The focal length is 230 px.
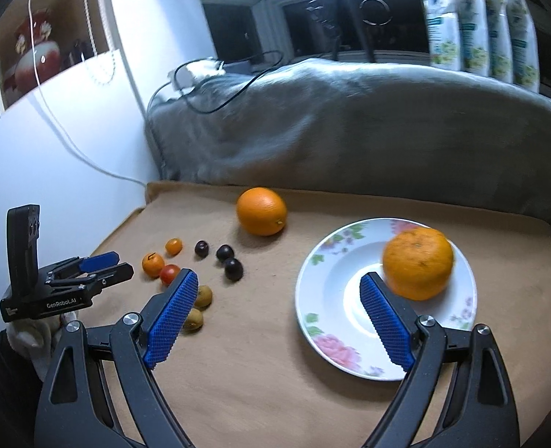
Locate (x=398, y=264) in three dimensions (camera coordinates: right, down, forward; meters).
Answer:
(0.108, 0.037, 0.175)

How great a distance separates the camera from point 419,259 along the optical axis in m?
0.163

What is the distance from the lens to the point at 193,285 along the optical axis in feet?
0.354

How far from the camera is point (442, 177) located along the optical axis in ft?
0.749

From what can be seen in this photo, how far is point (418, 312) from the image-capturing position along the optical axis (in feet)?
0.579

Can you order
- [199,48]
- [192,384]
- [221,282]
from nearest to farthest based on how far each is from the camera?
[192,384] < [221,282] < [199,48]

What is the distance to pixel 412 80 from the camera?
0.175 meters

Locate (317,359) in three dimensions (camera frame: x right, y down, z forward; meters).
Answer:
(0.038, 0.124, 0.178)

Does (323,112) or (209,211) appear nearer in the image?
(323,112)

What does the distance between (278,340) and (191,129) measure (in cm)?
37.5

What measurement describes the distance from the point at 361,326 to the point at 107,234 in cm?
51.6

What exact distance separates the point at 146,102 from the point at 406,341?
0.596m

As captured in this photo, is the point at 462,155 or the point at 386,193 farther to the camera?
the point at 386,193

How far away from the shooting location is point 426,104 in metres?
0.183

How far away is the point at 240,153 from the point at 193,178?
172 millimetres

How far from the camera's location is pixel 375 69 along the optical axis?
194mm

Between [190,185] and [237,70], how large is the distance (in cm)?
25.5

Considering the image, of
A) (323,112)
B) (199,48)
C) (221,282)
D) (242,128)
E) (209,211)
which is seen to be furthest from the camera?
(199,48)

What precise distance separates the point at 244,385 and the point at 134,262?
288mm

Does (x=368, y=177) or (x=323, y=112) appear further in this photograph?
(x=368, y=177)

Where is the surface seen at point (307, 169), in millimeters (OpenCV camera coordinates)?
(44, -75, 304)

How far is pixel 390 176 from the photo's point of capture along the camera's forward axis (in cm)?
26.4

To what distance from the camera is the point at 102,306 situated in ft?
0.896
